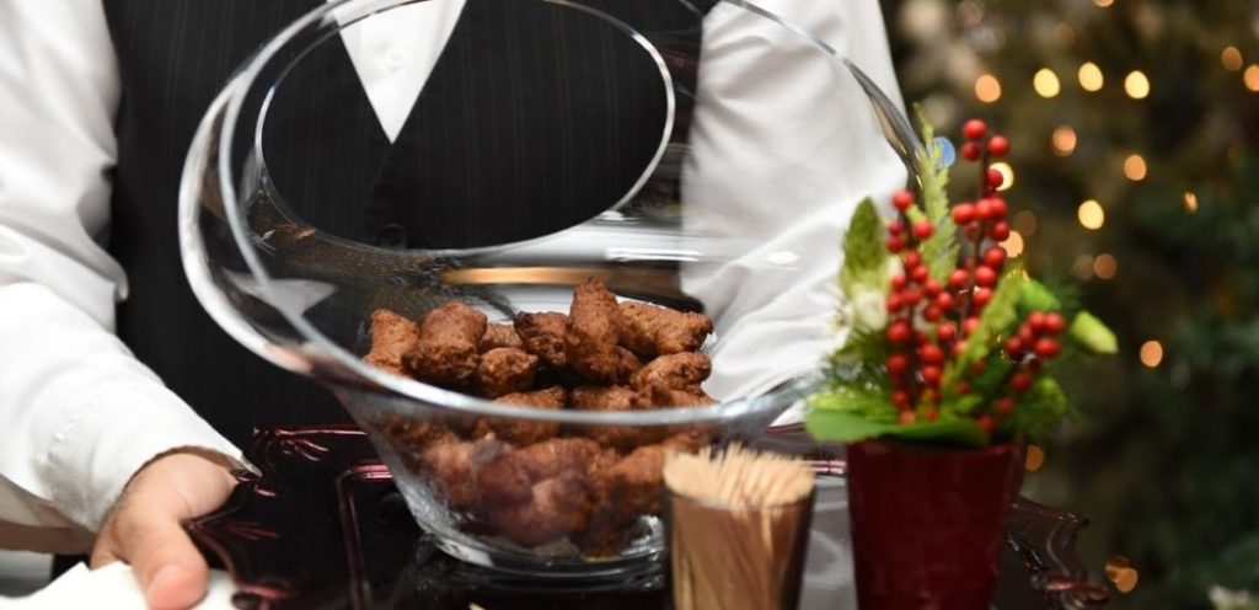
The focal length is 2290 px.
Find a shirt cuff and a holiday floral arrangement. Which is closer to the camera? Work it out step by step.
Shirt cuff: at (119, 445), depth ≈ 149.1 cm
Holiday floral arrangement: at (948, 319), depth ≈ 117.7 cm
Compare the depths: 117.7 < 149.1
Closer: holiday floral arrangement
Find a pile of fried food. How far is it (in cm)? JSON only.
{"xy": [547, 375], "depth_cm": 135.2}
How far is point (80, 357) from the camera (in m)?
1.593
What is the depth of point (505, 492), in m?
1.216
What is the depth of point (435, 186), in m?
1.712
